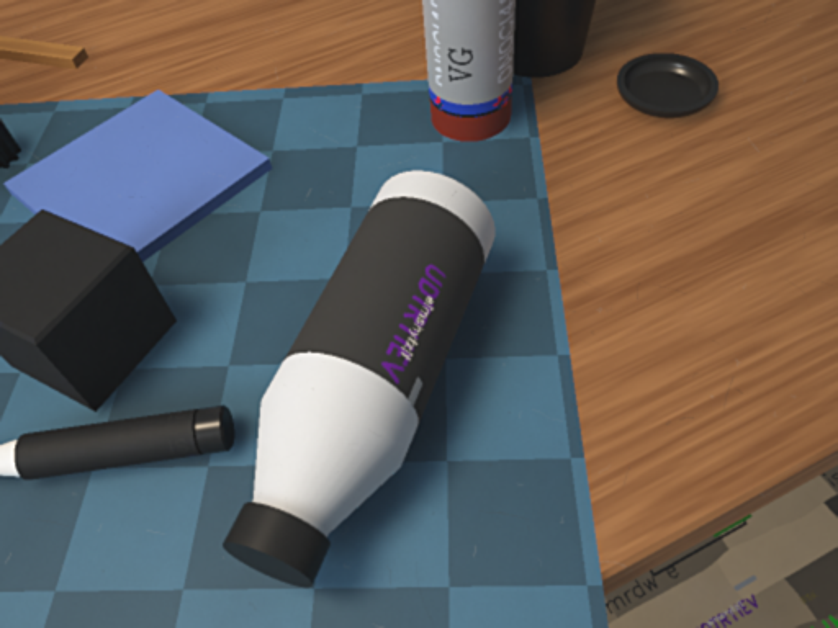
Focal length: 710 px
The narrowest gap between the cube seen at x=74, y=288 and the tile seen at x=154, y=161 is 5 mm.
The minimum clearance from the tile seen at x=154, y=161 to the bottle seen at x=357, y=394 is 85 mm.
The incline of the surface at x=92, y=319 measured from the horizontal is 90 degrees.
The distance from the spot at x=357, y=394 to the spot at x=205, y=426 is 69 mm.
